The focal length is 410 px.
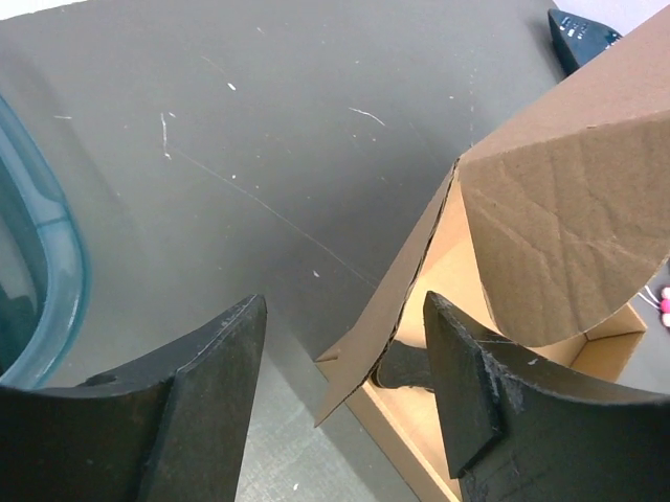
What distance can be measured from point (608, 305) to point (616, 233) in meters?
0.02

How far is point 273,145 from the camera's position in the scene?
0.37m

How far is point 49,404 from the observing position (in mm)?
44

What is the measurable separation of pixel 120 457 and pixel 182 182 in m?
0.29

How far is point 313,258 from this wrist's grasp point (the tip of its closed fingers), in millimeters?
201

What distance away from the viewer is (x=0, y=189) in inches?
8.64

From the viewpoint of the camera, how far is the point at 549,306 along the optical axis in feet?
0.33

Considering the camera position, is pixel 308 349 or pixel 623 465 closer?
pixel 623 465

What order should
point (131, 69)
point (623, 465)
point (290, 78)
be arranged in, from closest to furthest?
point (623, 465) < point (131, 69) < point (290, 78)

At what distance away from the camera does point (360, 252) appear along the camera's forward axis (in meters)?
0.37

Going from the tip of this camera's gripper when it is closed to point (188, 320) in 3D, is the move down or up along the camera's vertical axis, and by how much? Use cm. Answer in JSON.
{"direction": "down", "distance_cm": 3.1}

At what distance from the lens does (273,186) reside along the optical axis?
354mm

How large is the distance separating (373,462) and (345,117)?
1.022 ft

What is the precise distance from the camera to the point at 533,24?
1.905 ft

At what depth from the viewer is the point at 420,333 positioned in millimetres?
365

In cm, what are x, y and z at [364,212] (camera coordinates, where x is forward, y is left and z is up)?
(38.1, -2.3, 3.6)

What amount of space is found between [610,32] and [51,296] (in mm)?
746

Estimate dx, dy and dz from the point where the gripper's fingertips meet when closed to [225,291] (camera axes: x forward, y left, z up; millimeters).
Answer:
(164, 89, -11)

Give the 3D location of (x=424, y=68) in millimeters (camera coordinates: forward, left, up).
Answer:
(469, -97, 211)

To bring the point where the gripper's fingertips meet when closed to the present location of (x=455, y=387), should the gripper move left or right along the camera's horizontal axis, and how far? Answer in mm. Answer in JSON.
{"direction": "right", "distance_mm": 30}

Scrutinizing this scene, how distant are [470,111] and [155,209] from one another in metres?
0.36

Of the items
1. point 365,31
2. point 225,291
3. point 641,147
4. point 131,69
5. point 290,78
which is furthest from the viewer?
point 365,31

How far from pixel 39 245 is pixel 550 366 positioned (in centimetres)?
23.7

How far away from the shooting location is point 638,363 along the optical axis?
1.504 feet

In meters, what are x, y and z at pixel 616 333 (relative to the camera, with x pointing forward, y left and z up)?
(0.406, -0.277, -0.082)

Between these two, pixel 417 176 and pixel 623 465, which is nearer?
pixel 623 465

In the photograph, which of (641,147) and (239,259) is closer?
(641,147)
